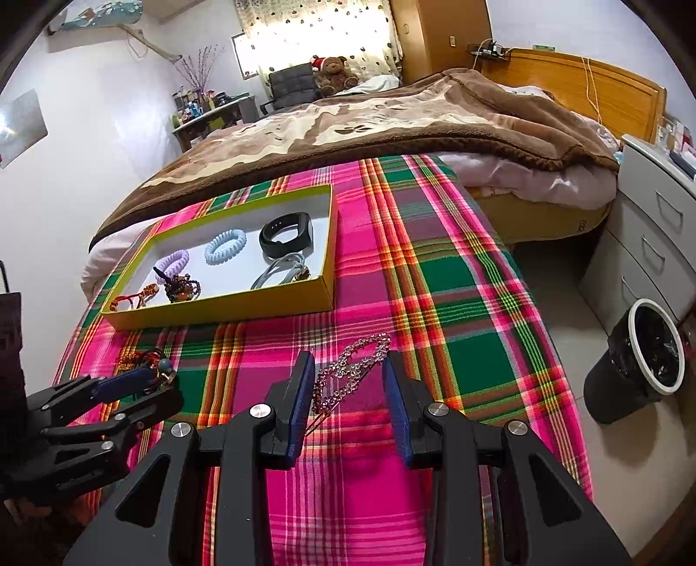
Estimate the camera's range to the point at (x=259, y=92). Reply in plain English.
From where the picture was taken, the point at (x=259, y=92) is about 197 cm away.
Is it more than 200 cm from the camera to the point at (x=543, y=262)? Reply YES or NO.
NO
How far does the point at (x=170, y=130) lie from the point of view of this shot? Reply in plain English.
In camera coordinates, the point at (x=170, y=130) has a depth of 172 cm.
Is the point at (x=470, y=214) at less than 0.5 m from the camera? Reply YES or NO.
YES
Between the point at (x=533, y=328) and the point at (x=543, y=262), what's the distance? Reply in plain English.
The actual distance between the point at (x=533, y=328) and the point at (x=543, y=262) is close to 81 cm.
